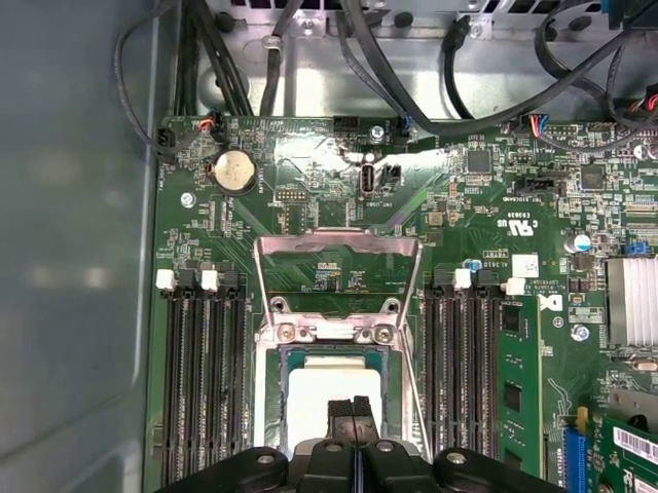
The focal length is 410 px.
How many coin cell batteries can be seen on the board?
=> There is one coin cell battery.
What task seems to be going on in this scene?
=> A gripper appears to be working on the processor area of a computer's circuit board.
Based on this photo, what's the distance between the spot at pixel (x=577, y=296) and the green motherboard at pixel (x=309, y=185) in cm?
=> 14.4 centimeters
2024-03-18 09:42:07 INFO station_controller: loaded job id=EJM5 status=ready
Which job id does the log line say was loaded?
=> EJM5
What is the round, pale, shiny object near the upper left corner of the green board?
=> It is a coin cell battery.
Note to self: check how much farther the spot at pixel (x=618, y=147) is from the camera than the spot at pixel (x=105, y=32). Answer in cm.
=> 4.5 centimeters
